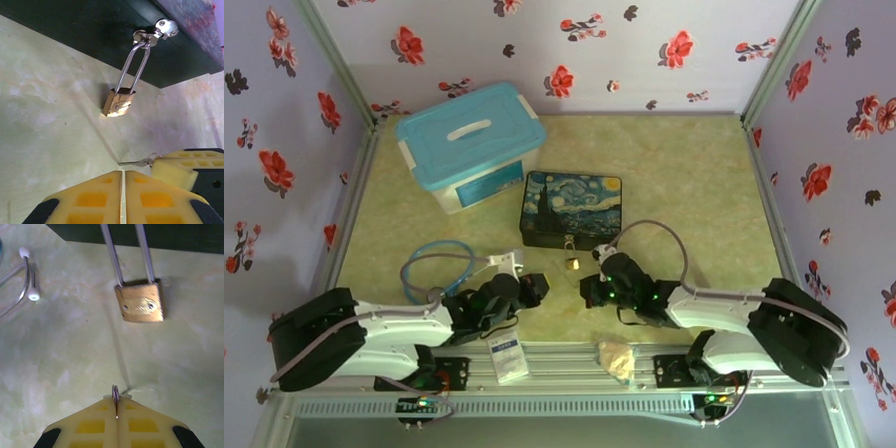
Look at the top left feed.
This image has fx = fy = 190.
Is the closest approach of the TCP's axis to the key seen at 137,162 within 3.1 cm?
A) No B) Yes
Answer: A)
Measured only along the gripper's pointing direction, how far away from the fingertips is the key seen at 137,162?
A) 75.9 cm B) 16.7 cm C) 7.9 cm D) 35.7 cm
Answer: C)
